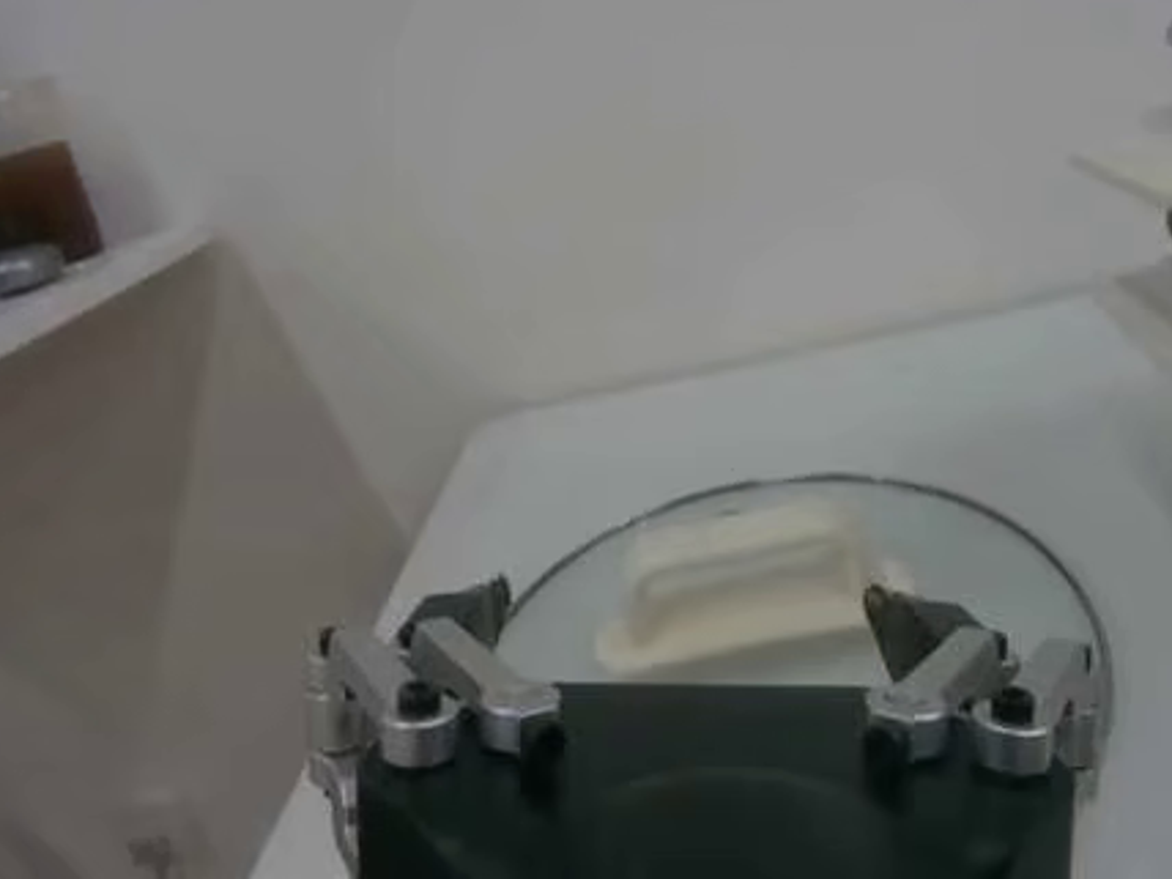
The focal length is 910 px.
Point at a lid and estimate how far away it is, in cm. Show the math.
Location: (946, 549)
Edge pixels: (552, 571), (1085, 594)
Apparent size = √((1085 - 552)² + (594 - 571)²) = 533 px
True size ≈ 26.3 cm
Distance = focal length · true size / apparent size = 910 · 26.3 / 533 = 44.9 cm
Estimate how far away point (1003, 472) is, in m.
0.472
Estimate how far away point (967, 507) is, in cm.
45.2
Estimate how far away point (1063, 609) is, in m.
0.372
